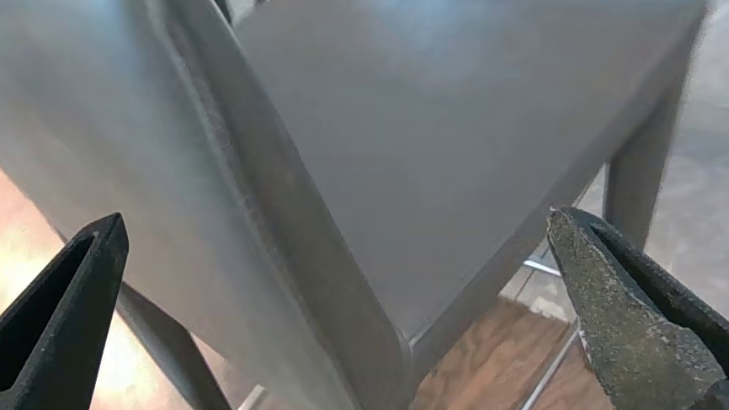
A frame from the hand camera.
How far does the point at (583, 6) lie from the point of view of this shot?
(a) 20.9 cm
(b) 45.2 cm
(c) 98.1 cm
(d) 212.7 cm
b
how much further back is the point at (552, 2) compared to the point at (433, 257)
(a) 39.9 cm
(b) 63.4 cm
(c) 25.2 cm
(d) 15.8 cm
d
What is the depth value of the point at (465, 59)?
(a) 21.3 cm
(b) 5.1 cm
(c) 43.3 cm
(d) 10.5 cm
c
